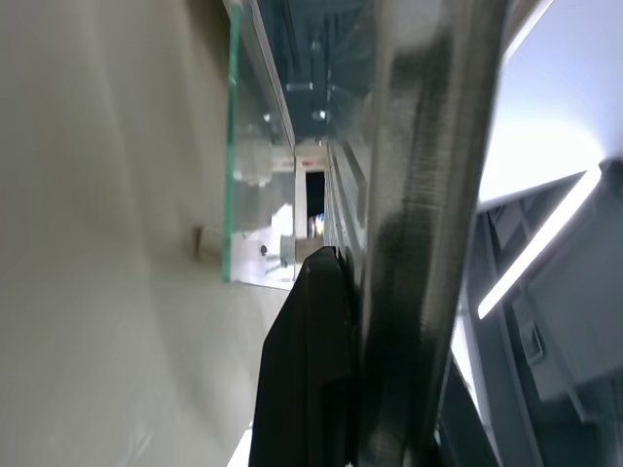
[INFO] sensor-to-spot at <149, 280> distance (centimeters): 14.1
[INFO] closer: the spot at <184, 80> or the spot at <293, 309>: spot at <293, 309>
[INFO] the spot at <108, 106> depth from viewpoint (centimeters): 11.8
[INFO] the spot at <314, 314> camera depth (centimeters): 6.6
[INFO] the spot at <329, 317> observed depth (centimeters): 6.5
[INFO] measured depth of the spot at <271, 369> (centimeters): 6.1
